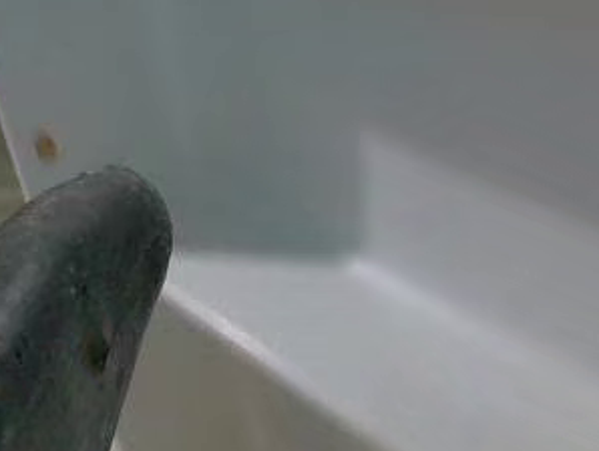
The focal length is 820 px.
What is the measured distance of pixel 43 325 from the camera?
0.233 ft

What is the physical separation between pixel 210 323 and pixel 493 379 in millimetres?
122

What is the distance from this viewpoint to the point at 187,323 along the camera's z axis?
14.98 inches

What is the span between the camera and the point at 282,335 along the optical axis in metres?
0.344

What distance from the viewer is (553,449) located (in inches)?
11.08

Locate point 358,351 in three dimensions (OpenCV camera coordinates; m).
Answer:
(0.024, 0.050, 0.332)

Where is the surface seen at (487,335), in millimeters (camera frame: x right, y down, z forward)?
(72, 42, 310)

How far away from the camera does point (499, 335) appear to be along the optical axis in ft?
1.003

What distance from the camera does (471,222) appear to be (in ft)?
0.950

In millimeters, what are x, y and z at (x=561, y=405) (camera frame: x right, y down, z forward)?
(94, 64, 289)

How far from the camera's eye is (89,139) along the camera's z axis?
371 mm

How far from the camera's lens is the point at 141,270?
91 millimetres

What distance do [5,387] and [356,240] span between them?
281 millimetres

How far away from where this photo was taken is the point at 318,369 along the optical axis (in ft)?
1.075
